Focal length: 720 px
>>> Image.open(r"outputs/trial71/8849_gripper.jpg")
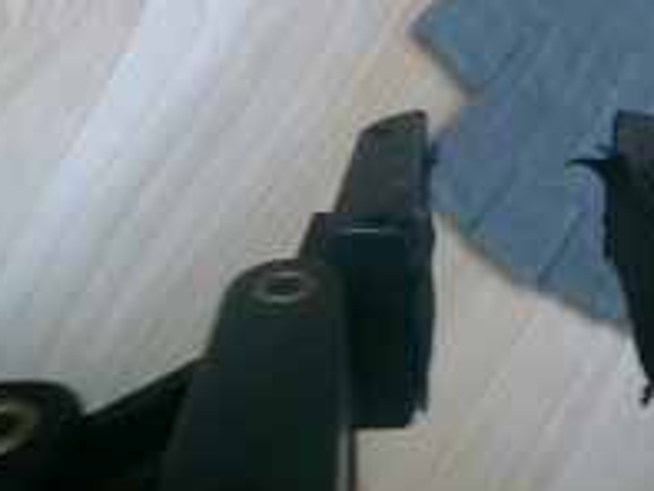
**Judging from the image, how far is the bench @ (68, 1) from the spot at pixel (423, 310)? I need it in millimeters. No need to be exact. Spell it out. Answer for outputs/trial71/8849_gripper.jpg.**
One hundred seventy millimetres.

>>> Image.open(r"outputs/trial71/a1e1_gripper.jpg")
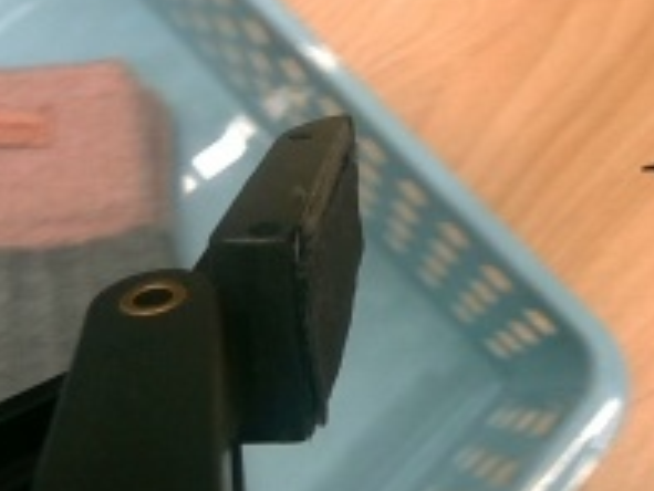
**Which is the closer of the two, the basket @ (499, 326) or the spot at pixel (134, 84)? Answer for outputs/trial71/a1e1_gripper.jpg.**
The basket @ (499, 326).

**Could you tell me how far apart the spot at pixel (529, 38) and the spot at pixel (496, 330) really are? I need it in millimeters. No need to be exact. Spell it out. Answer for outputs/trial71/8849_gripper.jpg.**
Eighty-four millimetres.

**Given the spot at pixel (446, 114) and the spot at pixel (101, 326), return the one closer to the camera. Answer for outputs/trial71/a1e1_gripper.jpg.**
The spot at pixel (101, 326).

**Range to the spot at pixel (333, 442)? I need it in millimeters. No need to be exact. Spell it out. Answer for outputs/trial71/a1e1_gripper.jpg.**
Two hundred thirty-two millimetres.

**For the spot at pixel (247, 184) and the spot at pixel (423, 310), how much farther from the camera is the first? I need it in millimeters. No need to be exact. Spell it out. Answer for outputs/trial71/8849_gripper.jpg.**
One hundred sixteen millimetres.

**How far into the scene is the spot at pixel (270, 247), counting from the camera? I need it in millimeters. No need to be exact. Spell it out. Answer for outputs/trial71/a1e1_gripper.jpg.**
Seventy-eight millimetres.

